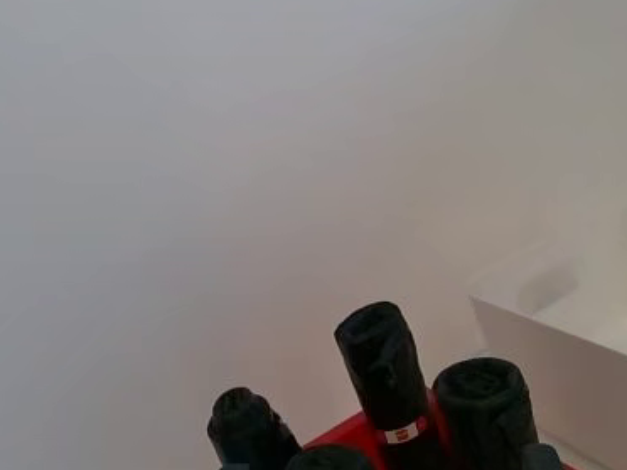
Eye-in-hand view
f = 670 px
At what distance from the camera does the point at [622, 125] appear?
Close to 666 millimeters.
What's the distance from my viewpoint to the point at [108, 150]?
Looks like 470 millimeters.
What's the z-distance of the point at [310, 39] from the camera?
Roughly 518 millimeters from the viewpoint.
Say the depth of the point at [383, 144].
Close to 558 millimeters.
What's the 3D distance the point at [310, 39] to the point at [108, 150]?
Looks like 174 millimeters.
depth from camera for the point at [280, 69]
513 millimeters, roughly.
